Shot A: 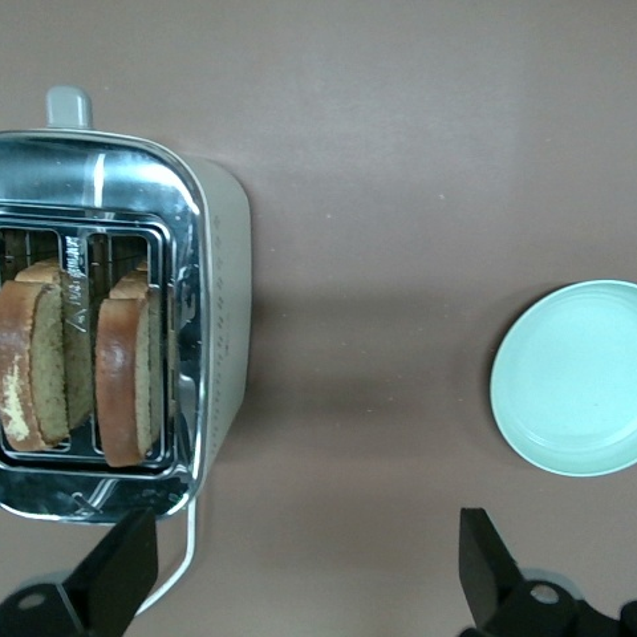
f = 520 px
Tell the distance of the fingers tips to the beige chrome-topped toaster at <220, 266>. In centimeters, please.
About 21.9 cm.

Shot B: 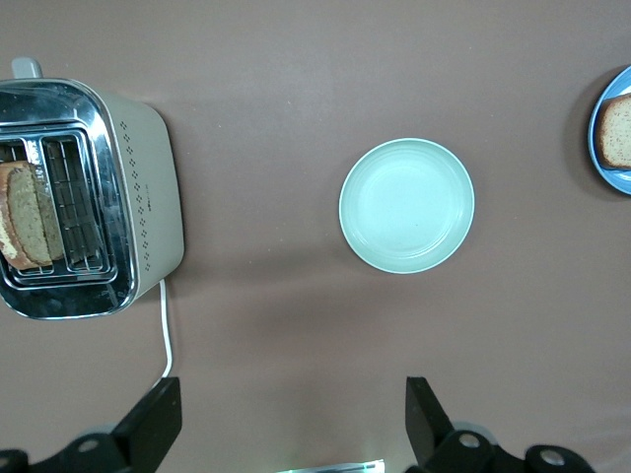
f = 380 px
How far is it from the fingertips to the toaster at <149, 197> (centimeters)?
About 36.2 cm.

